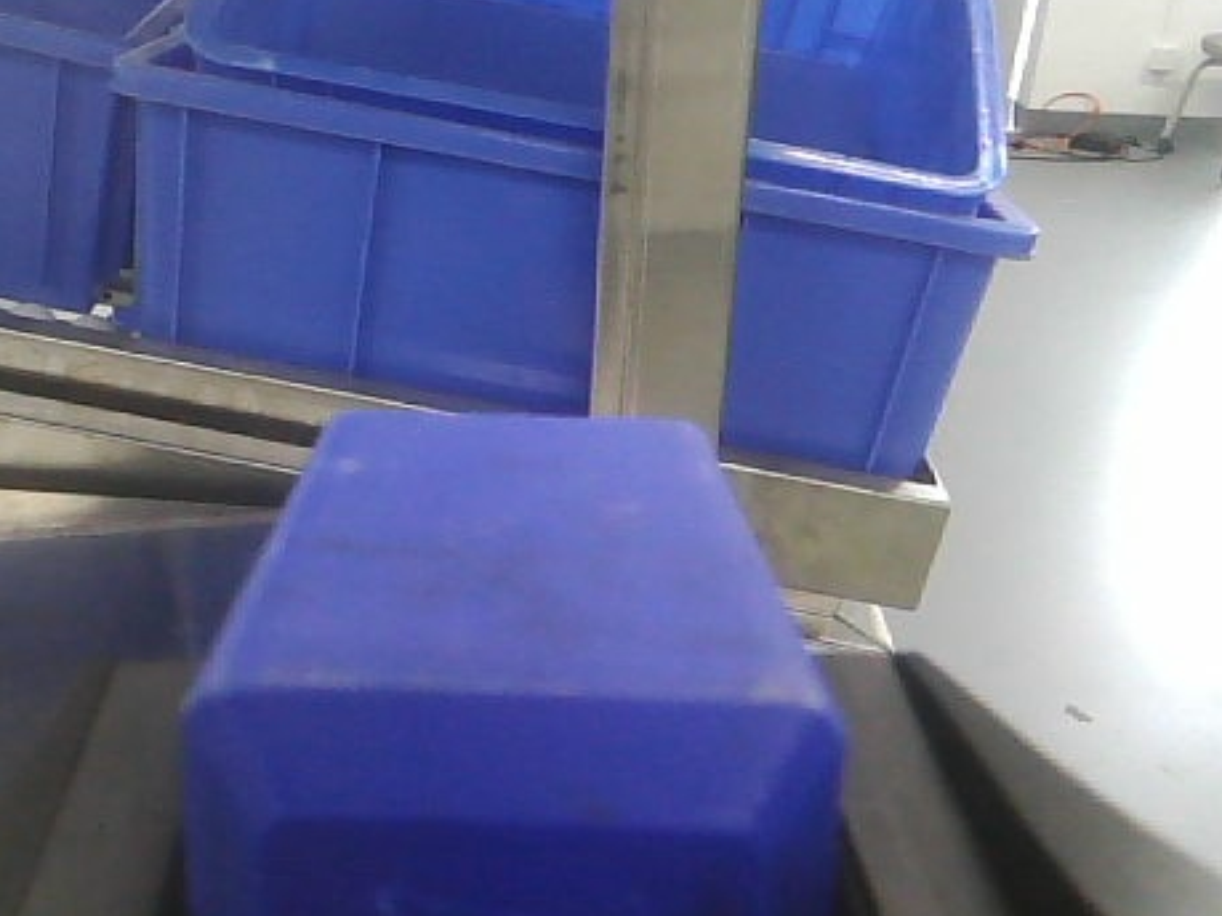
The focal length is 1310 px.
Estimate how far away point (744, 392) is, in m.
0.72
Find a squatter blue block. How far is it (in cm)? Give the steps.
Pixel: (512, 717)
Edge pixels: (187, 741), (842, 741)
Size in pixels = 842 - 187 = 655 px
Actual size: about 3.9 cm
Distance = focal length * actual size / size in pixels = 1310 * 3.9 / 655 = 7.8 cm
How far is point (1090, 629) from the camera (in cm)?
191.6
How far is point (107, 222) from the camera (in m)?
0.78
